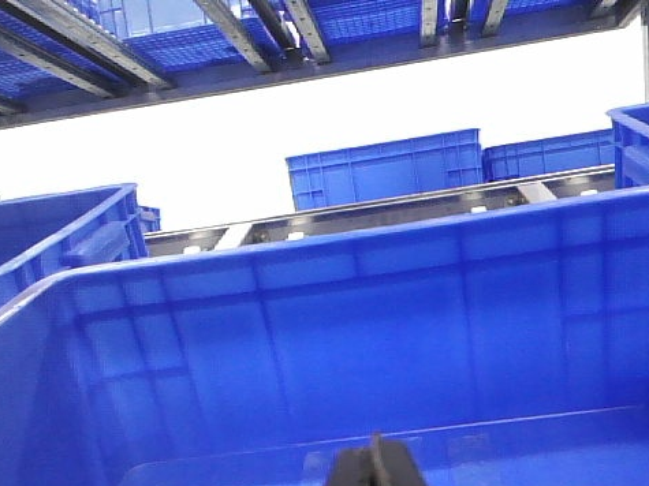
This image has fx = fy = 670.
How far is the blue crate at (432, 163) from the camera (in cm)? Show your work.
Actual size ≈ 40.2 cm
Edge pixels: (291, 184), (480, 155)
Size in the image = sqrt((480 - 291)^2 + (184 - 155)^2) = 191 px
Depth = focal length * actual size / size in the image = 670 * 40.2 / 191 = 141.0 cm
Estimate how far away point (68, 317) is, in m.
0.456
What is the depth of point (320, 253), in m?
0.442
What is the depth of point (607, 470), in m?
0.426
